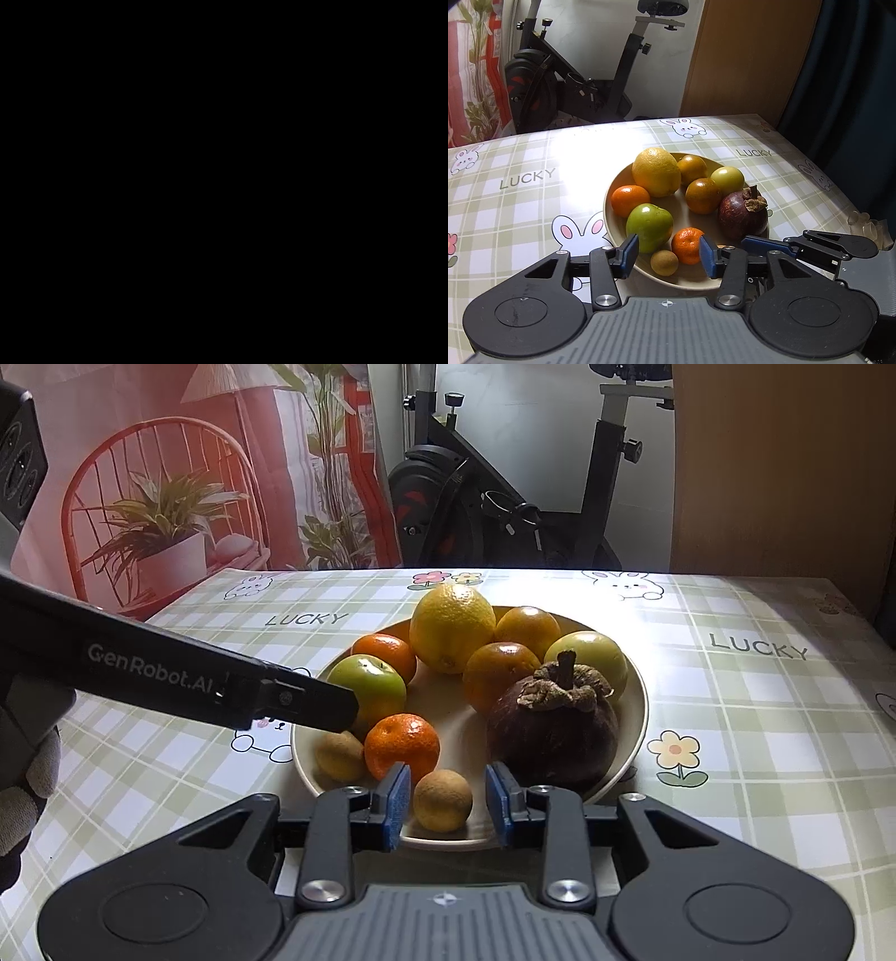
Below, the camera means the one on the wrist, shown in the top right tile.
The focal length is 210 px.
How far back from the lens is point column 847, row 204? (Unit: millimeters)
334 mm
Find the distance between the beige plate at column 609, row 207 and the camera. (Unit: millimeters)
215 mm
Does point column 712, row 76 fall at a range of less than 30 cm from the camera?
no
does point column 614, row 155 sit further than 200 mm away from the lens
yes
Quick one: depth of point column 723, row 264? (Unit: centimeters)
9.8 cm
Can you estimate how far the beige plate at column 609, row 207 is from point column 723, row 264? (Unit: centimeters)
14.9 cm
